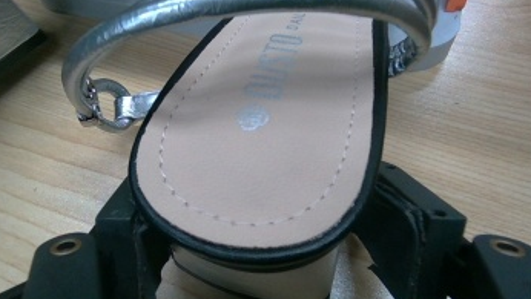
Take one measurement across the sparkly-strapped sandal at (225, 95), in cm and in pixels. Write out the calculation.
Physical size ≈ 5.7 cm
Edge pixels: (83, 38), (379, 157)
Size in the image = sqrt((379 - 83)^2 + (157 - 38)^2) = 319 px
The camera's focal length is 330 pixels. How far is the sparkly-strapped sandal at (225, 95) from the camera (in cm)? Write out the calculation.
Depth = focal length * physical size / size in the image = 330 * 5.7 / 319 = 5.9 cm
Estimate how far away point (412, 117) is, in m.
0.133
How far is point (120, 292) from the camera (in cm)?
6.5
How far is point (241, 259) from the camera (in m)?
0.051
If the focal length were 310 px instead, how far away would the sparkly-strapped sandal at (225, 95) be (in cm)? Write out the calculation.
Depth = focal length * physical size / size in the image = 310 * 5.7 / 319 = 5.5 cm
